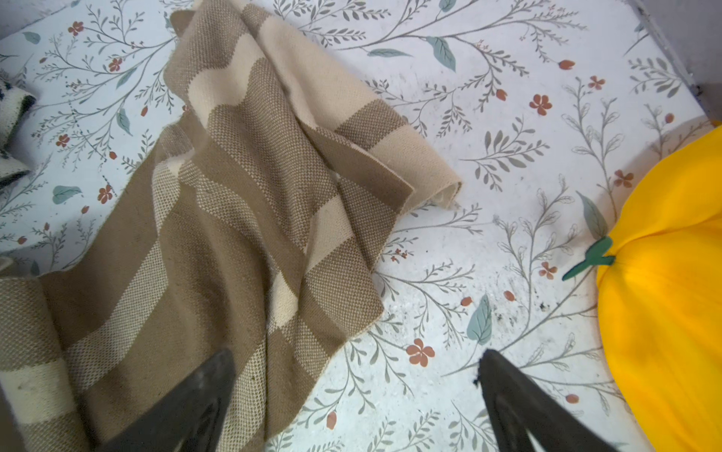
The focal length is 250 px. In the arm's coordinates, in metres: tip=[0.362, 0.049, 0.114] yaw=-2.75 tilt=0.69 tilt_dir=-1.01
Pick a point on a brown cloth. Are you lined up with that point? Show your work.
Brown cloth: pixel (234, 251)
Going straight down, the gripper lands at: (378, 322)
Error right in the image ≈ -0.103 m
Error up in the image ≈ 0.048 m
Image right, in the arm's axes = (cos(yaw), sin(yaw)) = (cos(-2.75), sin(-2.75)) = (-0.924, -0.382)
Image up, in the arm's axes = (-sin(yaw), cos(yaw)) = (0.382, -0.924)
Move = error right × image right + error up × image up = -0.103 × (-0.924, -0.382) + 0.048 × (0.382, -0.924) = (0.114, -0.005) m
New position = tip + move = (0.362, 0.049) + (0.114, -0.005) = (0.476, 0.044) m
Distance to move = √(0.114² + (-0.005)²) = 0.114 m
Lined up (within 0.02 m)? 0.114 ≥ 0.02, so no
